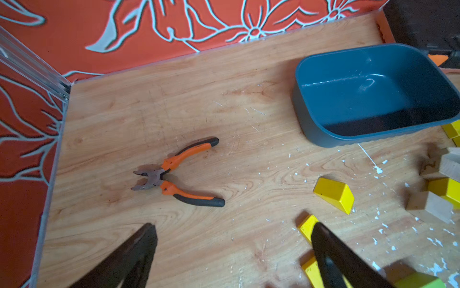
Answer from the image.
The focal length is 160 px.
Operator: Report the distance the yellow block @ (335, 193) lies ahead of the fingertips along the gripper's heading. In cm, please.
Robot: Roughly 12.0 centimeters.
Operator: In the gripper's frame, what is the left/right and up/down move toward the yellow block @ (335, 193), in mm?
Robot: 155 millimeters to the right and 89 millimeters down.
